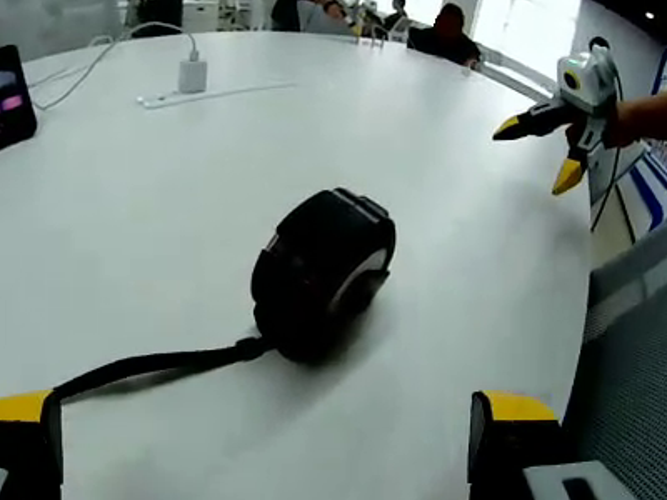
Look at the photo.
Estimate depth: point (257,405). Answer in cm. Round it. 17 centimetres
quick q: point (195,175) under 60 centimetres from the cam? Yes
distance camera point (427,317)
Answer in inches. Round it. 10 inches
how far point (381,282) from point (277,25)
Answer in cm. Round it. 169 centimetres
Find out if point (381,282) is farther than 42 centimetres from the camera No
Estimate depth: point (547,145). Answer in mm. 819 millimetres
